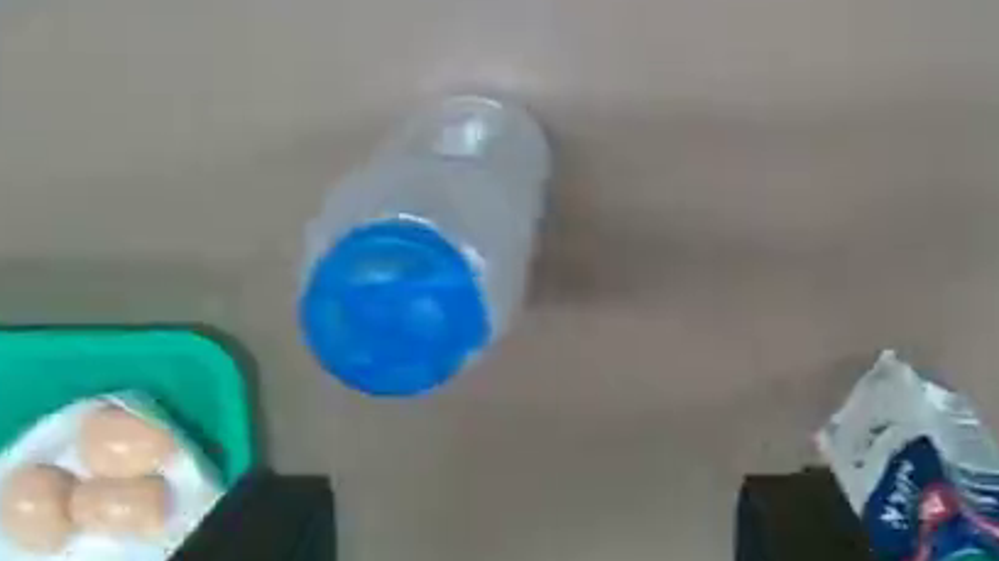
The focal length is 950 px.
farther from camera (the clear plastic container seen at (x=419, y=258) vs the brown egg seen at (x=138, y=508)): brown egg
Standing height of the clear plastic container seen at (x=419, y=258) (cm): 24.8
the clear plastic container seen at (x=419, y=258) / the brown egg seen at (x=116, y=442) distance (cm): 37.4
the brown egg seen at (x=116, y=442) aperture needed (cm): 5.9
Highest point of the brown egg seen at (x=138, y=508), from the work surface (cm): 2.8
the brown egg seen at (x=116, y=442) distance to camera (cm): 58.3
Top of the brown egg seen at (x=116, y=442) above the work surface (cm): 2.6
